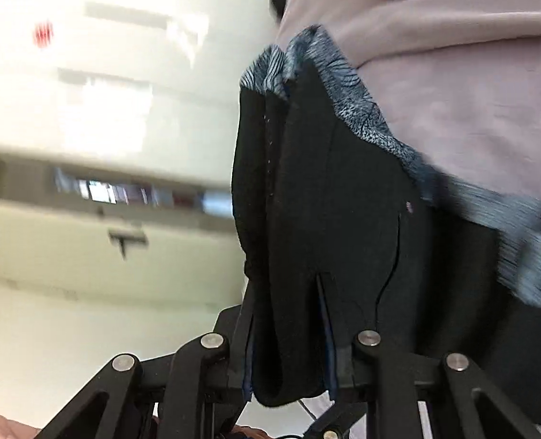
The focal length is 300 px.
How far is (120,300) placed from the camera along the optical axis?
1.611 m

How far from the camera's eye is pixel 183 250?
62.43 inches

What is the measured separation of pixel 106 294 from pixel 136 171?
2.568 feet

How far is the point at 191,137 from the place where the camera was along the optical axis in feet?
4.657

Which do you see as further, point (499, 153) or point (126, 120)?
point (126, 120)

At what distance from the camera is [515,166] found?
20.7 cm

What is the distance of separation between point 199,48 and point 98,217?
101.9 cm

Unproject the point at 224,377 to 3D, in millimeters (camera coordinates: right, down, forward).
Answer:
(-13, 41, 68)

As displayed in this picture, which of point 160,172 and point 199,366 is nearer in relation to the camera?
point 199,366

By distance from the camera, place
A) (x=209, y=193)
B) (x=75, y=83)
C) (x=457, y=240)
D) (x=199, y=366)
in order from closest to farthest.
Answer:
(x=199, y=366), (x=457, y=240), (x=75, y=83), (x=209, y=193)

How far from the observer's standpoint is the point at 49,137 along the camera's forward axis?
1121 mm

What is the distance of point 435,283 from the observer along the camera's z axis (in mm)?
234

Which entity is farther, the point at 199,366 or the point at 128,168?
the point at 128,168

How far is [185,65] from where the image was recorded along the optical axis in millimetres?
1283

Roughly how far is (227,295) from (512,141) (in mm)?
1847

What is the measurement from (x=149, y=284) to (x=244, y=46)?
1.448 m

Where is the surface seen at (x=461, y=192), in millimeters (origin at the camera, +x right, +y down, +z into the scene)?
(164, -22, 214)

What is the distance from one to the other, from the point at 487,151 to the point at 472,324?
175 mm

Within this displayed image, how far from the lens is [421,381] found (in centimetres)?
6.3

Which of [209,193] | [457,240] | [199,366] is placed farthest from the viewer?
[209,193]

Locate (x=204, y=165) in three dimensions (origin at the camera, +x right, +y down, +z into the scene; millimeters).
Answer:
(-348, -277, 1493)

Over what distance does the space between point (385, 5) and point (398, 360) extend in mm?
434

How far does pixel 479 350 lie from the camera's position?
0.664ft
